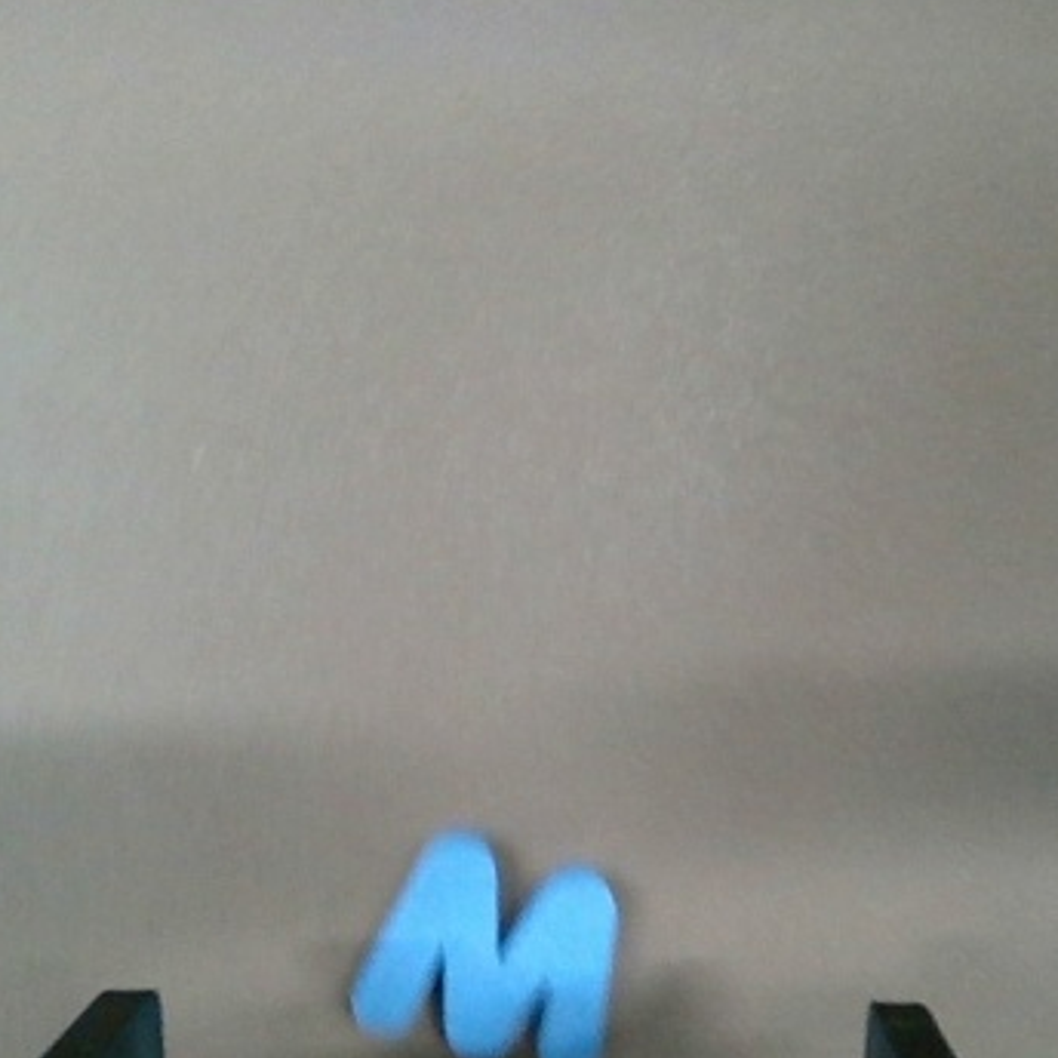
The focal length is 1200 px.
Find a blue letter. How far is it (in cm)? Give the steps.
Position in the image: (441, 933)
Edge pixels: (385, 923), (610, 988)
Size in the image = sqrt((610 - 385)**2 + (988 - 923)**2) = 234 px
True size ~ 3.6 cm
Depth = focal length * true size / size in the image = 1200 * 3.6 / 234 = 18.5 cm
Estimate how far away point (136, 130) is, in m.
0.181
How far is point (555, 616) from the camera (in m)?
0.189
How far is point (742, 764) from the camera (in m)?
0.193
